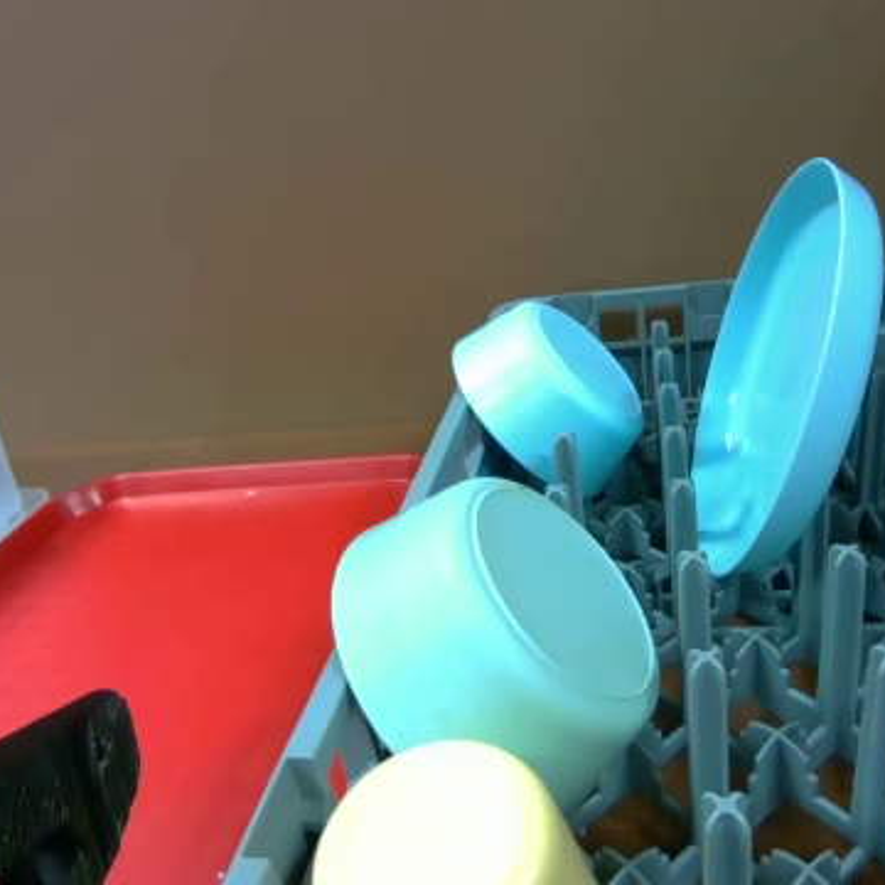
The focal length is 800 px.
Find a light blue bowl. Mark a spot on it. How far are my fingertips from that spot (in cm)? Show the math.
Where the fingertips would meet: at (513, 733), depth ≈ 9.5 cm
Light blue bowl: at (800, 328), depth ≈ 38.4 cm
Forward = object depth − fingertip depth = 38.4 − 9.5 = 28.9 cm
Right of the fingertips ≈ 13.7 cm
Down from the fingertips ≈ -8.9 cm
Straight-line distance = √(forward² + right² + down²) = √(28.9² + 13.7² + (-8.9)²) = 33.2 cm
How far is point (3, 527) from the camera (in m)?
0.555
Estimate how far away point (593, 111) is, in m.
0.534
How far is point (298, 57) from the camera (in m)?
0.542
